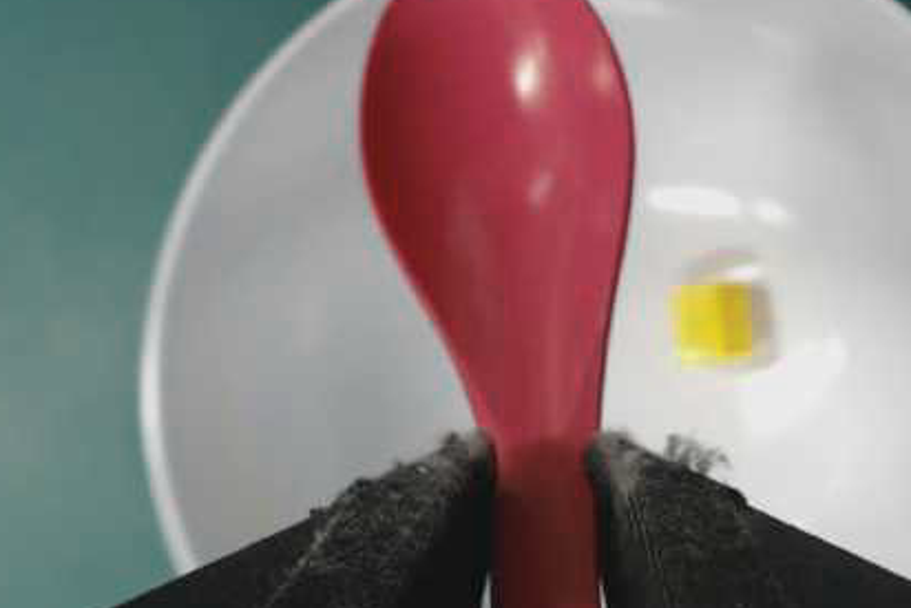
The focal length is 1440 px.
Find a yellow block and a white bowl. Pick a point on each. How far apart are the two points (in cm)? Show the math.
Yellow block: at (715, 330), depth ≈ 27.8 cm
White bowl: at (828, 160), depth ≈ 26.1 cm
Gap in the image plane ≈ 3.5 cm
Depth gap = 27.8 - 26.1 = 1.7 cm
Straight-line distance = √(gap in the image plane² + depth gap²) = √(3.5² + 1.7²) = 3.9 cm
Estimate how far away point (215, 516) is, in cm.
23.9
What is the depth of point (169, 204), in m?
0.309
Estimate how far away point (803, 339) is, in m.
0.276
